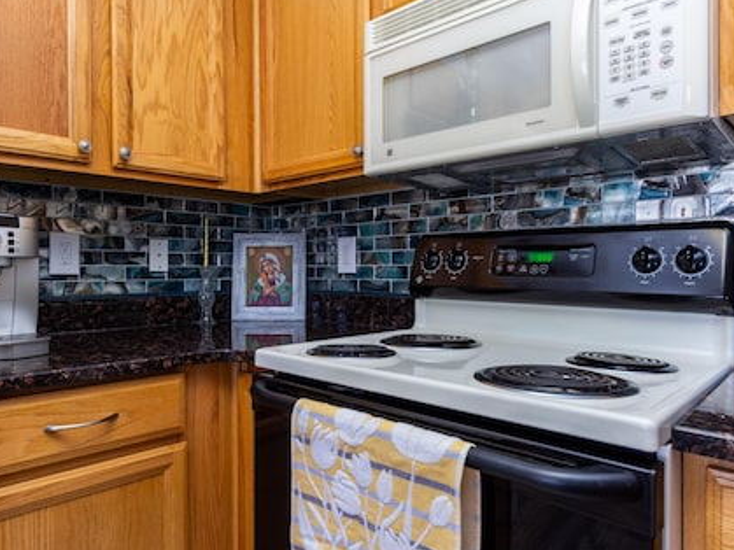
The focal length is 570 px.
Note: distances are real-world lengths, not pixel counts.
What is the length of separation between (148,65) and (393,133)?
73 centimetres

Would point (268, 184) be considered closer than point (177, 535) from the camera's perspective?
No

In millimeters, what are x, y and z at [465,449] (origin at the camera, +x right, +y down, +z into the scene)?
(138, 250, 819)

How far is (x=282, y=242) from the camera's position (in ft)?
6.56

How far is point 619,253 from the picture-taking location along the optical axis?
129cm

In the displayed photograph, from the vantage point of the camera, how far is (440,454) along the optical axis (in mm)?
839

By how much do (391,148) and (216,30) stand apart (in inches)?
28.7

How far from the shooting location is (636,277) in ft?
4.13

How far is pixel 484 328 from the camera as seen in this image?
152 centimetres

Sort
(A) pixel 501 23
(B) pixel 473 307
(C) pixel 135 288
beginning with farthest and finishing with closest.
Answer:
(C) pixel 135 288, (B) pixel 473 307, (A) pixel 501 23

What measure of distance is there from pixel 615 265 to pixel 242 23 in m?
1.32

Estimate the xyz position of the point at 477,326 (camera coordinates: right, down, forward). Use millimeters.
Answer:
(290, 139, 1533)

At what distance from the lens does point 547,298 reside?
4.63 ft

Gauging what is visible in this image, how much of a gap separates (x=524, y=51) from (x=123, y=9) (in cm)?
106

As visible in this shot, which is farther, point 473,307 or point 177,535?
point 473,307

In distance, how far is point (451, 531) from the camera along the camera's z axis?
32.6 inches

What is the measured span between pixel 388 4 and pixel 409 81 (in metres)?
0.24

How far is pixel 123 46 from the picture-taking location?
150 centimetres

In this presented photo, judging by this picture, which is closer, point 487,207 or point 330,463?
point 330,463

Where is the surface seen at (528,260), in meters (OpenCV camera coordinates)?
(0.39, -0.04, 1.43)

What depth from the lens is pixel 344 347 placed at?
4.09 feet

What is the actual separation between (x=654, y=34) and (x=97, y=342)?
144 centimetres

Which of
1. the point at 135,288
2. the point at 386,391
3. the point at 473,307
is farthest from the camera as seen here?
the point at 135,288
